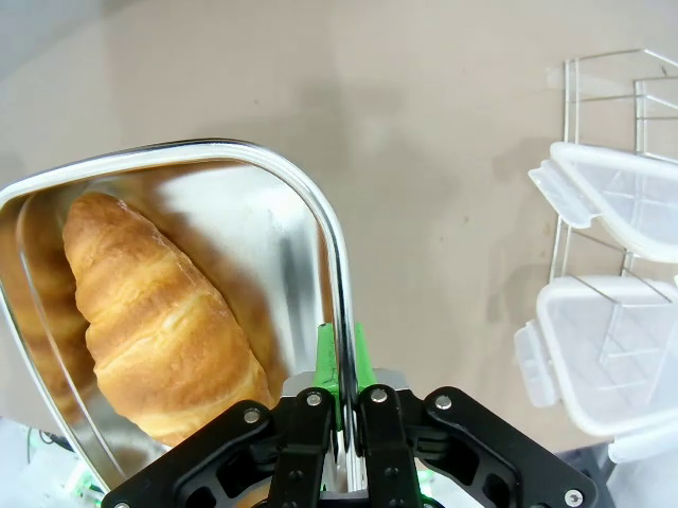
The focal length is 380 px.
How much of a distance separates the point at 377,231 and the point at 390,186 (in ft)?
0.125

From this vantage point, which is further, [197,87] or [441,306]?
[441,306]

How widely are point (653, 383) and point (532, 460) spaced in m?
0.257

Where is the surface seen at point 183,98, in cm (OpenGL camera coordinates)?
(-12.8, 13.6, -28.1)

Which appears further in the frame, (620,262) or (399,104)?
(620,262)

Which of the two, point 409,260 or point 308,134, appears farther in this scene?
point 409,260

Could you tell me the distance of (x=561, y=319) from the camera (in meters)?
0.272

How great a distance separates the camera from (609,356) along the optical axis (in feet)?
0.818

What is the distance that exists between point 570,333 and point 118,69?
0.442m

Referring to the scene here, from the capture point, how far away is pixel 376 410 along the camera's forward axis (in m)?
0.097

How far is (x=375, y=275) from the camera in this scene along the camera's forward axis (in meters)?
0.326

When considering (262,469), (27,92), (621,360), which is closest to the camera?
(262,469)

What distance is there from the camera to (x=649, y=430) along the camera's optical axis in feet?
0.626

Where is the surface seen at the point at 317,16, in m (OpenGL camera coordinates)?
(-0.017, 0.195, -0.260)

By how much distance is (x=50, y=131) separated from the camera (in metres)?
0.286

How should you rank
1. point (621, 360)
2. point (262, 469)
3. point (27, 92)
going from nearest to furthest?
point (262, 469)
point (621, 360)
point (27, 92)

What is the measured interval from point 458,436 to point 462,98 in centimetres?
26.8

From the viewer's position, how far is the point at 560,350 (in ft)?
0.774

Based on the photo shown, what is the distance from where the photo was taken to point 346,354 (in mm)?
124

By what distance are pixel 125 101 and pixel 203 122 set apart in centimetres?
8.1

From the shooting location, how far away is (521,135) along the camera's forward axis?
0.939 ft

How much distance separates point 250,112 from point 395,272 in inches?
7.03

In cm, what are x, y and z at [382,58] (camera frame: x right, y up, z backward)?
(3.4, 16.0, -27.1)
